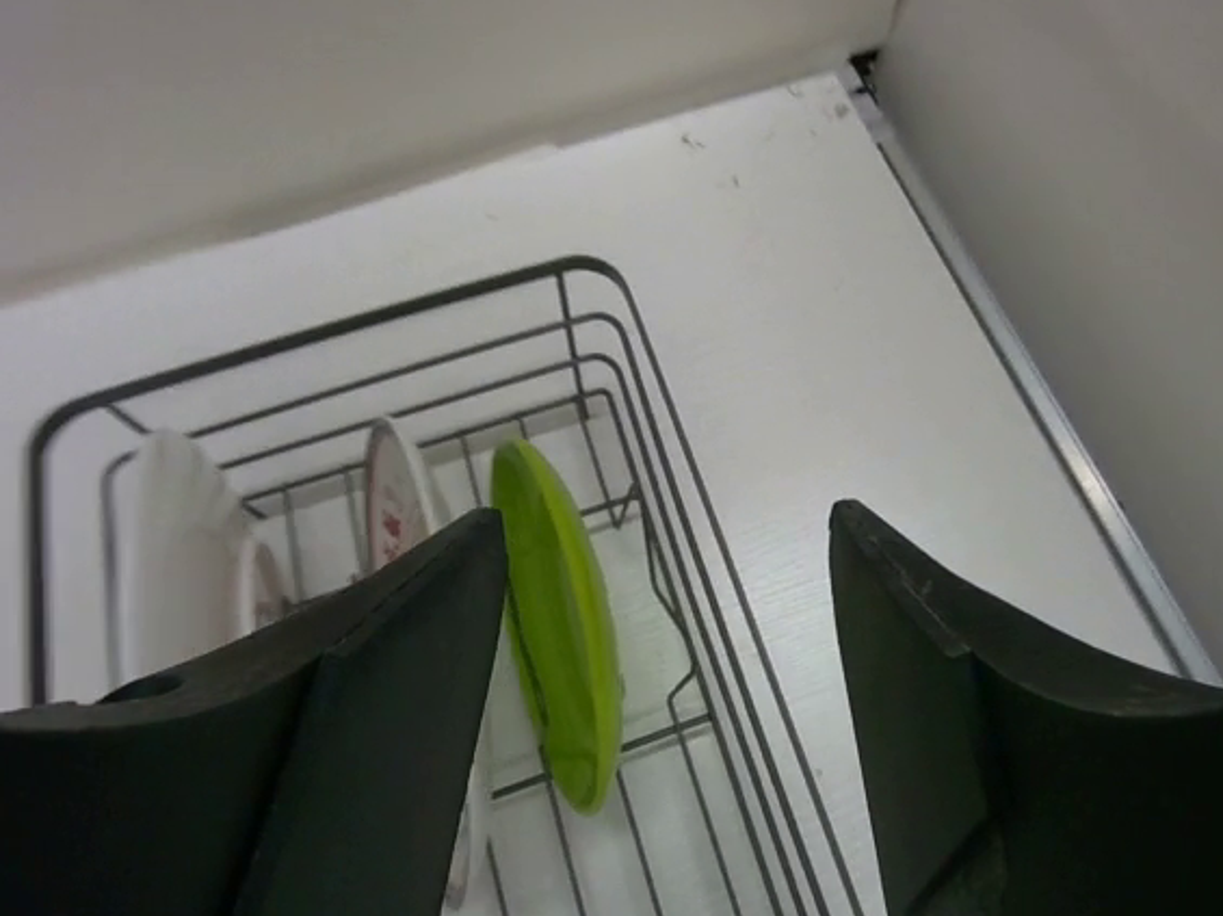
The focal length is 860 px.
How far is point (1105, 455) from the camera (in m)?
0.46
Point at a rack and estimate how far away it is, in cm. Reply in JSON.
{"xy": [715, 832], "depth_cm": 37.4}
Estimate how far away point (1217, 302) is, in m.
0.37
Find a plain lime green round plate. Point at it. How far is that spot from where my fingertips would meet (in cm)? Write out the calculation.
Where the fingertips would meet: at (666, 522), depth ≈ 14.9 cm
Plain lime green round plate: at (559, 626), depth ≈ 30.5 cm
Forward = object depth − fingertip depth = 30.5 − 14.9 = 15.6 cm
Right of the fingertips ≈ -4.4 cm
Down from the fingertips ≈ 5.8 cm
Distance = √(forward² + right² + down²) = √(15.6² + (-4.4)² + 5.8²) = 17.2 cm
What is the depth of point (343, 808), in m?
0.08
